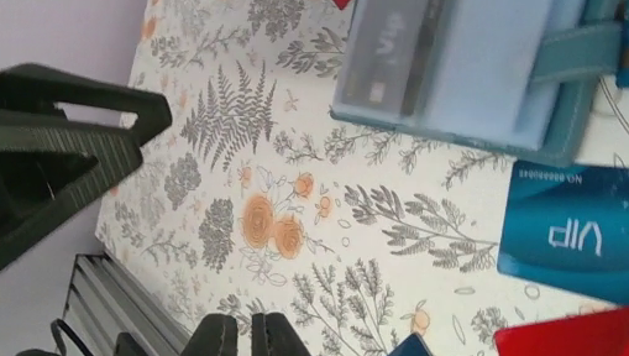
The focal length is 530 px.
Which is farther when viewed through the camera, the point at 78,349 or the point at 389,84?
the point at 78,349

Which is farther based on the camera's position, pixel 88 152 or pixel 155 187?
pixel 155 187

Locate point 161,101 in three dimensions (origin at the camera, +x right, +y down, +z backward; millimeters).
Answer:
(-67, -33, -224)

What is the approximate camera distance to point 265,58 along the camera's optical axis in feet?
1.424

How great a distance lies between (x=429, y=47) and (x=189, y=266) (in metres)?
0.295

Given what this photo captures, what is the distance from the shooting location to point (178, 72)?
553mm

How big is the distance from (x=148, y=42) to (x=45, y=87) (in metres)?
0.440

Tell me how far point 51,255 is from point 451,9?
0.620 meters

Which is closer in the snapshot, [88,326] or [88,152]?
[88,152]

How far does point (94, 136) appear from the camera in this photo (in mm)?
182

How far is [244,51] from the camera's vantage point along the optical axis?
46.0 centimetres

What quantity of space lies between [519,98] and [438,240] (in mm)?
84

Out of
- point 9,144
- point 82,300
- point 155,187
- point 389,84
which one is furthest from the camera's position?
point 82,300

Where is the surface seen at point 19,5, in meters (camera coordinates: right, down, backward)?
(-0.356, -0.208, -0.587)

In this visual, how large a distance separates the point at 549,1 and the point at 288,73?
0.671 feet

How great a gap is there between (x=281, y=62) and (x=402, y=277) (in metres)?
0.198

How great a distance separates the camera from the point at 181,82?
54.7 centimetres

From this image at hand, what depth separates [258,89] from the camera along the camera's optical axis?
0.434 m

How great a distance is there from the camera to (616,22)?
23.0cm

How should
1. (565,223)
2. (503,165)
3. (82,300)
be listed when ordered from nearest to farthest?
1. (565,223)
2. (503,165)
3. (82,300)

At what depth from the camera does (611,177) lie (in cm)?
23.2

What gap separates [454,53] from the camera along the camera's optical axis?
0.918 feet

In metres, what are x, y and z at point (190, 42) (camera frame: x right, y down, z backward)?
(-0.131, -0.143, -0.543)
